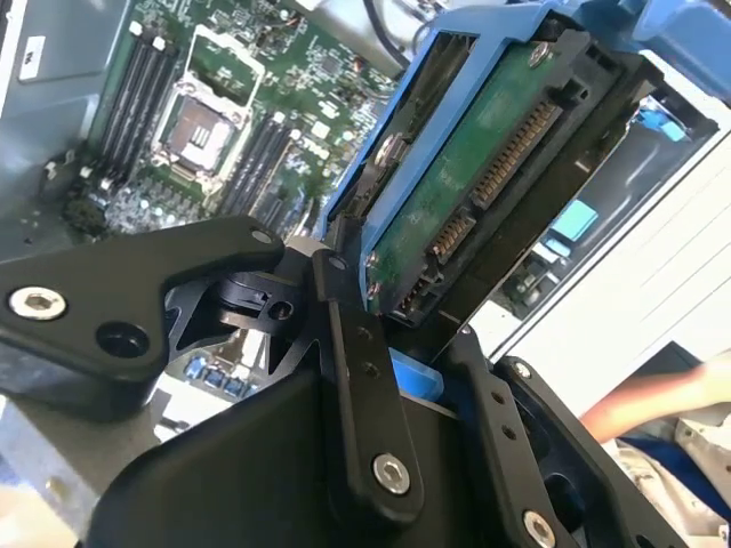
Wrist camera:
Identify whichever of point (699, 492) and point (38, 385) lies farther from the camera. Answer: Point (699, 492).
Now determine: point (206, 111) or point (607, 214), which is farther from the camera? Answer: Point (206, 111).
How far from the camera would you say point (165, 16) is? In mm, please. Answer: Around 399mm.
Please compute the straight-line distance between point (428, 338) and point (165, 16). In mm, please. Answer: Around 421mm.
